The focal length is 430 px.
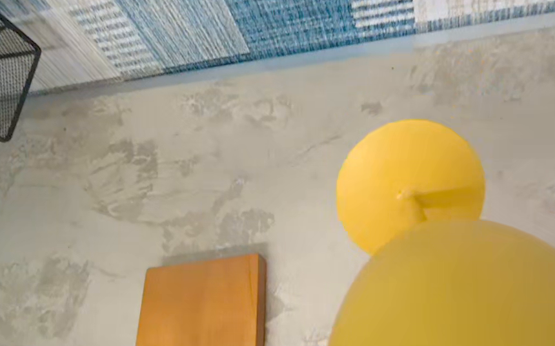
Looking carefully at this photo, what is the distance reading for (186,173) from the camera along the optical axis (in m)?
0.511

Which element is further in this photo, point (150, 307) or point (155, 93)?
point (155, 93)

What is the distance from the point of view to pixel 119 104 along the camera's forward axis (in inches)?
23.97

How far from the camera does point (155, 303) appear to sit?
1.392 ft

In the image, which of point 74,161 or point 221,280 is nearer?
point 221,280

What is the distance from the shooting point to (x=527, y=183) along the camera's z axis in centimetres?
36.6

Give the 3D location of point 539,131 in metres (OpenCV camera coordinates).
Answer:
(0.243, -0.036, 0.383)

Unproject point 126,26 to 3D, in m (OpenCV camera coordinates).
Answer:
(-0.185, -0.171, 0.575)

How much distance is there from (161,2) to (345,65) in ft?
0.748

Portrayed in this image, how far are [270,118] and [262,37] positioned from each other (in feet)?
0.370

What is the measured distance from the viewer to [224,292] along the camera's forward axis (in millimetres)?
403

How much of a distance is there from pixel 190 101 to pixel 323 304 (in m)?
0.300

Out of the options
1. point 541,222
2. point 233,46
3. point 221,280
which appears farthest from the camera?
point 233,46

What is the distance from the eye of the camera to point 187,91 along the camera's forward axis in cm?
57.2

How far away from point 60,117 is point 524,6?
604mm

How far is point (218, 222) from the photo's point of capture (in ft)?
1.525

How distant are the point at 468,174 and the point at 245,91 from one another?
0.399 meters

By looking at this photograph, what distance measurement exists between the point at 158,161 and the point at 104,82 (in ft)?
0.644

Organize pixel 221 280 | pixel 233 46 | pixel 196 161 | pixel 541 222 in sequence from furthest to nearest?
pixel 233 46 > pixel 196 161 > pixel 221 280 > pixel 541 222

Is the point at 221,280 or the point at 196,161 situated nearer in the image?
the point at 221,280

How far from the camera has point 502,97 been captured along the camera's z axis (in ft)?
1.349

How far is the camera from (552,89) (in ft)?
1.302

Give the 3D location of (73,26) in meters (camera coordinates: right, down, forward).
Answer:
(-0.255, -0.172, 0.589)
